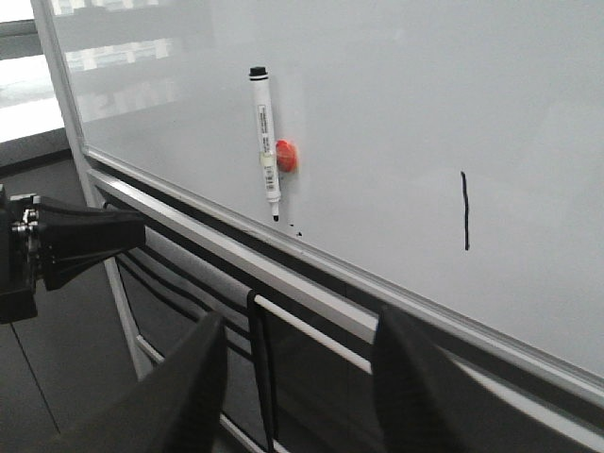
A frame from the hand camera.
Operator: What is the distance between the camera and the spot at pixel x=132, y=285?
Robot: About 88.2 centimeters.
Operator: is the spot at pixel x=171, y=276 more distant from the lens than the spot at pixel x=40, y=269
Robot: yes
Operator: Say the depth of the spot at pixel x=433, y=109.
Robot: It's roughly 29.4 centimeters from the lens.
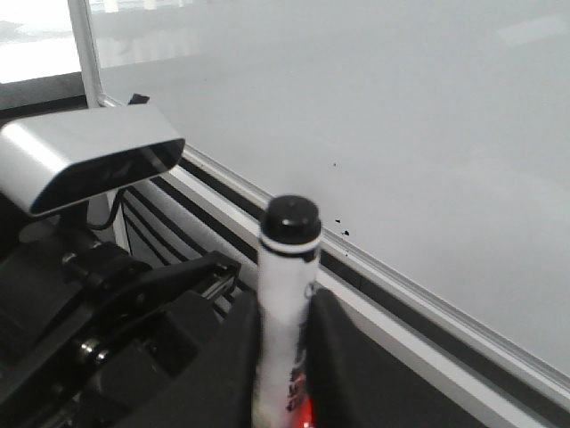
Operator: What is the distance between the camera and the spot at pixel x=268, y=158?
Robot: About 39.5 centimeters.
Operator: is the spot at pixel x=516, y=341 more distant from the lens than the spot at pixel x=195, y=37
Robot: no
Operator: Say the depth of the spot at pixel x=246, y=198.
Robot: It's roughly 44.1 centimeters from the lens.
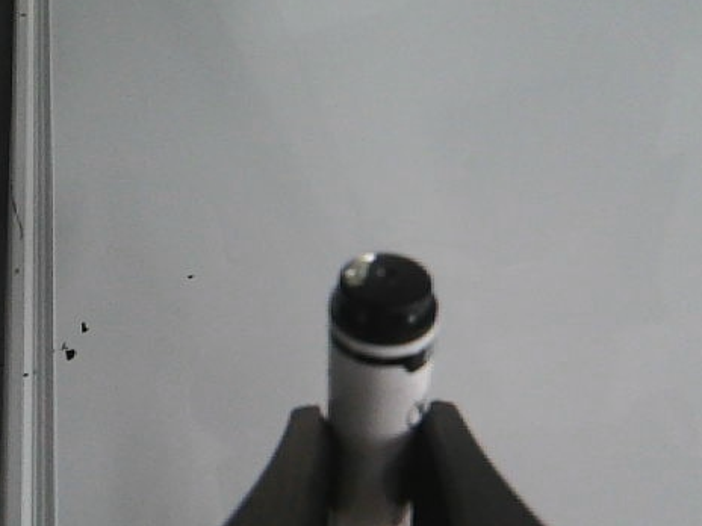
Operator: What is the distance between the camera and the spot at pixel x=533, y=30?
Robot: About 34.0 centimeters.
Operator: is the spot at pixel x=611, y=144 more distant from the lens than the spot at pixel x=684, y=491
Robot: yes
Operator: Say the depth of the spot at pixel x=353, y=284.
Robot: It's roughly 10.2 centimeters from the lens.
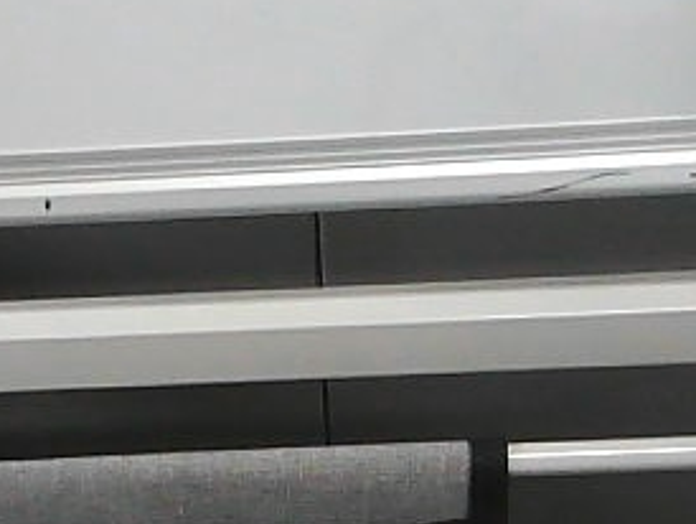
Operator: What is the distance between the camera and the spot at pixel x=389, y=36?
Robot: About 30.7 centimeters.
Operator: is the spot at pixel x=242, y=451 more distant from the lens than the spot at pixel x=24, y=21
Robot: yes
Operator: Say the depth of the spot at pixel x=52, y=77.
Robot: It's roughly 30.9 centimeters from the lens.
